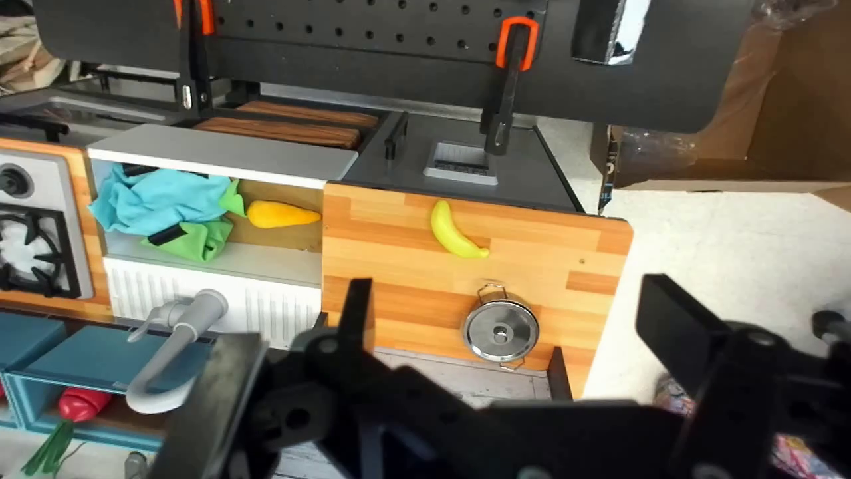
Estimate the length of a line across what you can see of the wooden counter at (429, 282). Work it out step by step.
Real size ≈ 39.5 cm
Endpoints: (321, 266), (609, 310)
Size in pixels = √((609 - 321)² + (310 - 266)²) = 291 px
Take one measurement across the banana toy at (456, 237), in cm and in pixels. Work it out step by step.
Real size ≈ 8.3 cm
Endpoints: (432, 209), (475, 259)
Size in pixels = √((475 - 432)² + (259 - 209)²) = 66 px
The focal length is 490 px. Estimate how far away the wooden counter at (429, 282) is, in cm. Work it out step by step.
Depth = focal length × real size / size in pixels = 490 × 39.5 / 291 = 66.5 cm
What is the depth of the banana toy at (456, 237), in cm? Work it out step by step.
Depth = focal length × real size / size in pixels = 490 × 8.3 / 66 = 61.6 cm
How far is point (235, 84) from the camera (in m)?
0.472
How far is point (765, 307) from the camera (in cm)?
129.0
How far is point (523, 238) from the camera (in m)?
0.625
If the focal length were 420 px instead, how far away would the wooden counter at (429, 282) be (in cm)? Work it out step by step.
Depth = focal length × real size / size in pixels = 420 × 39.5 / 291 = 57.0 cm
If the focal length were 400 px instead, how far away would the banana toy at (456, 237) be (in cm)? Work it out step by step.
Depth = focal length × real size / size in pixels = 400 × 8.3 / 66 = 50.3 cm
